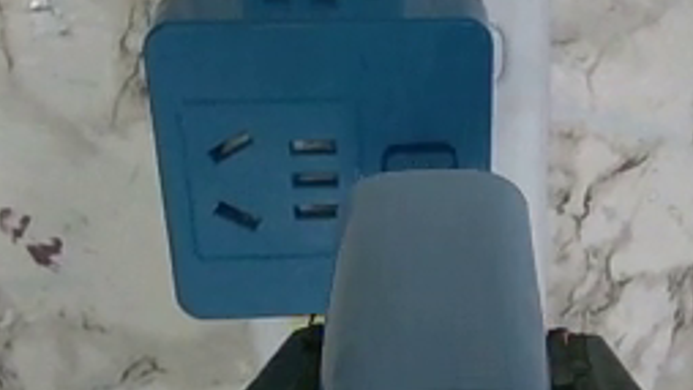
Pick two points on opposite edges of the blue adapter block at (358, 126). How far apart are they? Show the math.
Physical size ≈ 5.8 cm
Edges: (154, 126), (489, 126)
Size in pixels = 489 - 154 = 335 px
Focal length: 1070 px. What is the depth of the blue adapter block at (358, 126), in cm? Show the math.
Distance from the camera = focal length * physical size / size in pixels = 1070 * 5.8 / 335 = 18.5 cm
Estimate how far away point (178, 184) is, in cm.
18.9
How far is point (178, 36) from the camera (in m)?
0.176
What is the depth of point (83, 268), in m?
0.294
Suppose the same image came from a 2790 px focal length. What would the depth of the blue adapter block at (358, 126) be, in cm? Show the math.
Distance from the camera = focal length * physical size / size in pixels = 2790 * 5.8 / 335 = 48.3 cm
